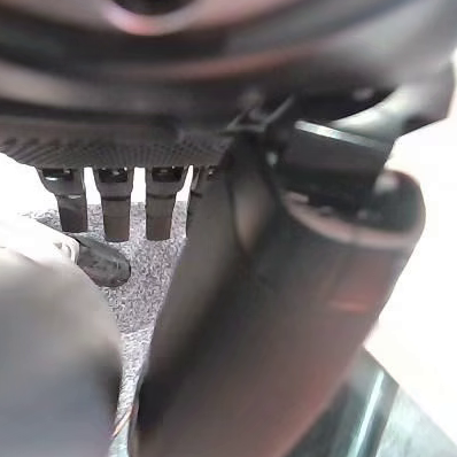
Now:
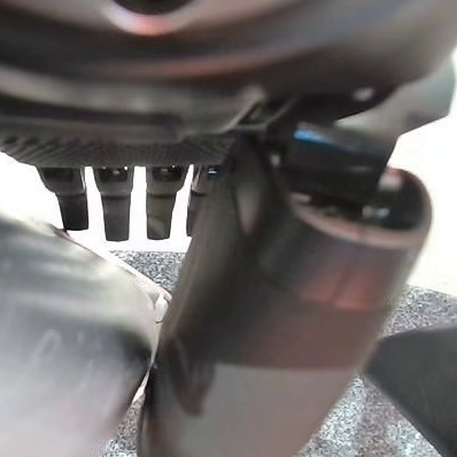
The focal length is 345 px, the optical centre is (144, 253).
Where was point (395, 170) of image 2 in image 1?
on the gripper
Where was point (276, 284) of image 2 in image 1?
on the gripper
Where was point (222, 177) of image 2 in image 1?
on the gripper
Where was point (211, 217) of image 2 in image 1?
on the gripper
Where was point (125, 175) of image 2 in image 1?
on the gripper
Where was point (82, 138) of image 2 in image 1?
on the gripper
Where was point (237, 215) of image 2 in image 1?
on the gripper
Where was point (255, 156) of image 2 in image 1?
on the gripper
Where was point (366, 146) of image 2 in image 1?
on the gripper
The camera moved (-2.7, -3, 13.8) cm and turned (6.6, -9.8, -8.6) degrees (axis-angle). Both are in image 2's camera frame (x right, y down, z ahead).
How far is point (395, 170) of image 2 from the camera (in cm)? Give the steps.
Match in image 1: it moves with the camera, so can't triangulate
Depth by eye ≈ 6.2 cm
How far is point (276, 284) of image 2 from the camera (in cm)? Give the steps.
Match in image 1: it moves with the camera, so can't triangulate
Depth by eye ≈ 6.0 cm
